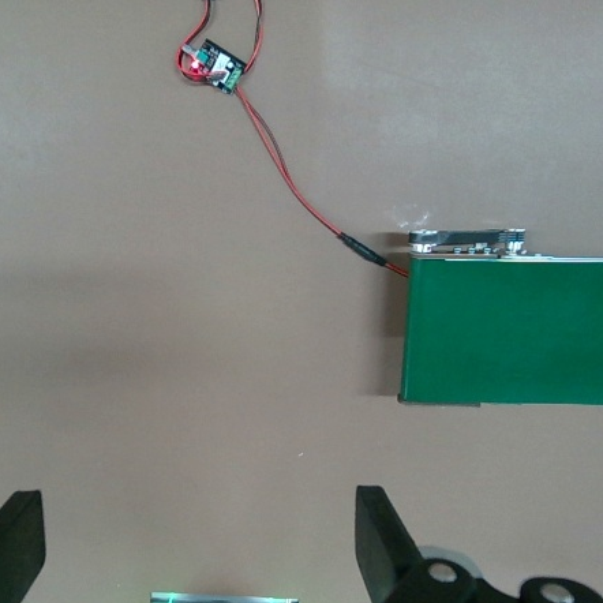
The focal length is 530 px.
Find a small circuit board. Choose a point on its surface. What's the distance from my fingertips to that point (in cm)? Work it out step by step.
Where the fingertips would meet: at (202, 500), depth ≈ 16.4 cm
Small circuit board: at (212, 56), depth ≈ 53.1 cm
Ahead = object depth - fingertip depth = 53.1 - 16.4 = 36.7 cm
Right of the fingertips ≈ -1.4 cm
Down from the fingertips ≈ -30.9 cm
Straight-line distance = √(ahead² + right² + down²) = √(36.7² + (-1.4)² + (-30.9)²) = 48.0 cm
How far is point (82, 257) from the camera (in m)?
0.597
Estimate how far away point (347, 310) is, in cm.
59.6
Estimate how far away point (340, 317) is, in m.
0.598
